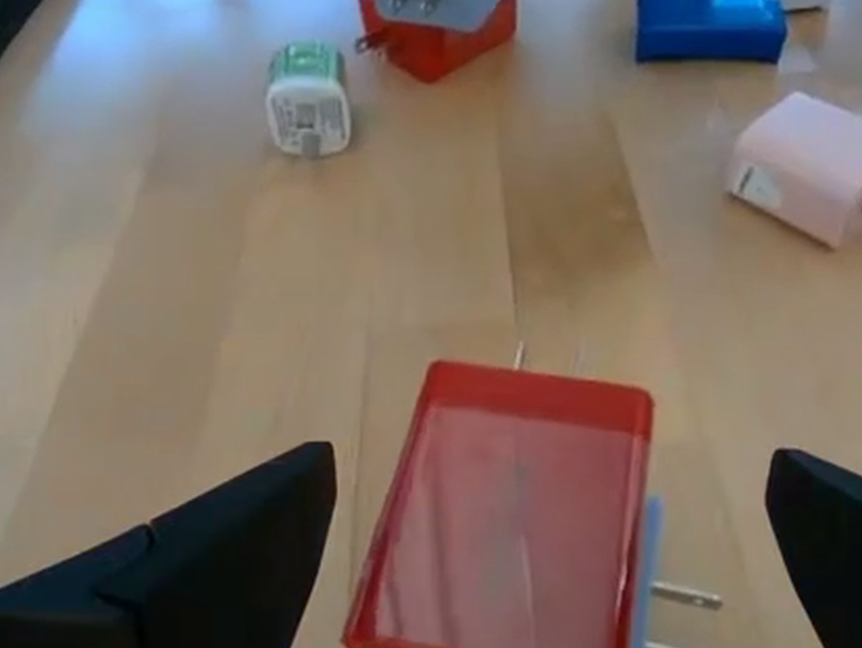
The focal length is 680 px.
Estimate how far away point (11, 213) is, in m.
0.26
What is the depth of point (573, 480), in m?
0.12
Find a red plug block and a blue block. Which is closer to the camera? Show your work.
Red plug block: at (490, 613), depth ≈ 10.4 cm
Blue block: at (721, 26), depth ≈ 28.3 cm
Comparison: 10.4 < 28.3
Closer: red plug block
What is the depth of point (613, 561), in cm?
10.9
